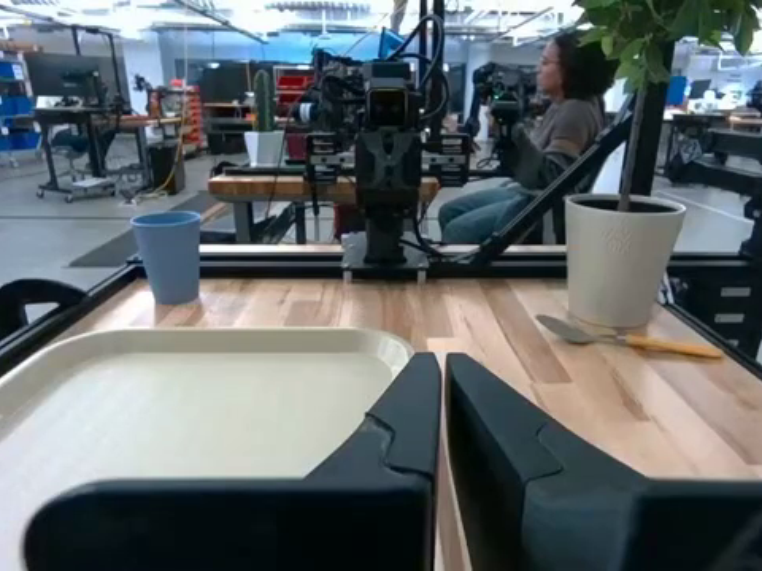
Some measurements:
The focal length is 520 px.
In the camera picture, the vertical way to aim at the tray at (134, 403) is down.
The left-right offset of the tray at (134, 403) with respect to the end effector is 9.8 inches to the left.
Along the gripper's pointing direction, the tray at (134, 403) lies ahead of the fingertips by 11.3 inches.
